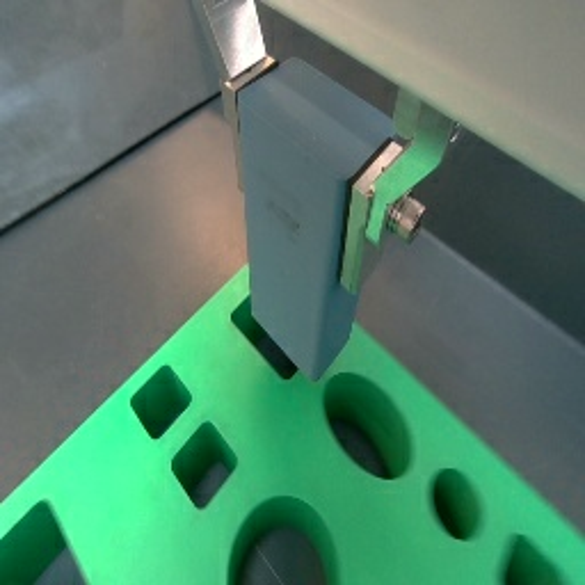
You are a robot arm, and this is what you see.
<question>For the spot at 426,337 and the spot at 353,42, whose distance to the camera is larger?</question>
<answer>The spot at 426,337</answer>
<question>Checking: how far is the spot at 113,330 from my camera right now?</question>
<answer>283 millimetres</answer>
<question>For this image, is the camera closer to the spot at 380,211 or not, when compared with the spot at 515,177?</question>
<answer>Yes</answer>
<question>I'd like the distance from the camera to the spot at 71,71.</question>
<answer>360 millimetres</answer>
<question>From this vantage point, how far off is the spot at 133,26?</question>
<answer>395 millimetres</answer>
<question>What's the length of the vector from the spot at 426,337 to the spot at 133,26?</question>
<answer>393 millimetres</answer>
